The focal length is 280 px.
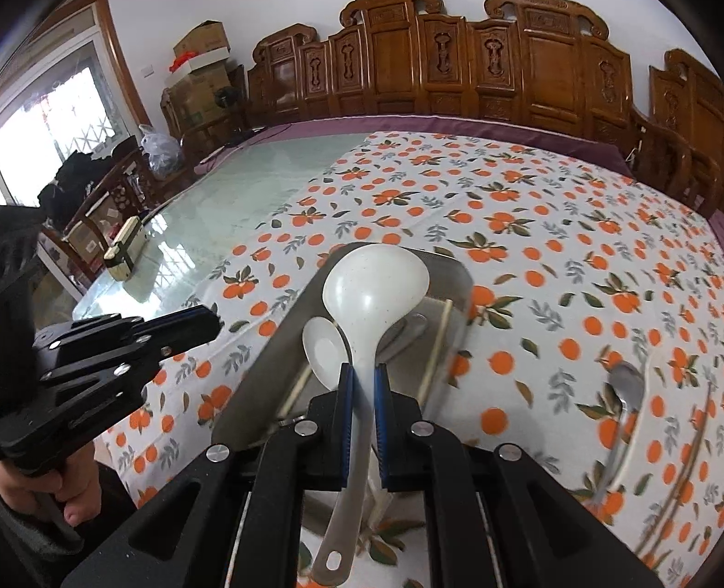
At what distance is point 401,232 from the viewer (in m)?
0.330

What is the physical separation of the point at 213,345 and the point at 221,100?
5.624 ft

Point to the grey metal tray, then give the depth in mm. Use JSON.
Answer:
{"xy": [254, 398], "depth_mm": 188}

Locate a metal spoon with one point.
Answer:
(627, 384)

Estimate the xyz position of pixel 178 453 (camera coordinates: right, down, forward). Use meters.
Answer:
(-0.176, 0.150, 0.196)

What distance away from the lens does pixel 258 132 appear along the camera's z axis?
1.436m

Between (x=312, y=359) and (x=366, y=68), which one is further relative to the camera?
(x=366, y=68)

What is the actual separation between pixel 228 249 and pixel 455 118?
3.351ft

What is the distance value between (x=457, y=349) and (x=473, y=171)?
12.82 inches

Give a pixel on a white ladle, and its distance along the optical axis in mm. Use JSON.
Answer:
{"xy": [376, 288], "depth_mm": 137}

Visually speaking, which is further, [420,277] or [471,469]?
[420,277]

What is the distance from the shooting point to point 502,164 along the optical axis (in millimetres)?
410

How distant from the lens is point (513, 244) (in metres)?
0.284

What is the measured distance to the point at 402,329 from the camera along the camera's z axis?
24.1 centimetres

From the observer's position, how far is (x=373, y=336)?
0.126 m

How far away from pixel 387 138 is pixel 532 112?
759mm

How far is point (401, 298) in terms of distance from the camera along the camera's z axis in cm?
13.8

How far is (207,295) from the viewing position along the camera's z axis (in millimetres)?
335

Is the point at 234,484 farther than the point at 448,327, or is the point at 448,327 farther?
the point at 448,327

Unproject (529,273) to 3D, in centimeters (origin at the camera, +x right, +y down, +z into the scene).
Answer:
(16.8, -2.1, 25.0)

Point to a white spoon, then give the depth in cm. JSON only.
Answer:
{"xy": [323, 350], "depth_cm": 22.1}
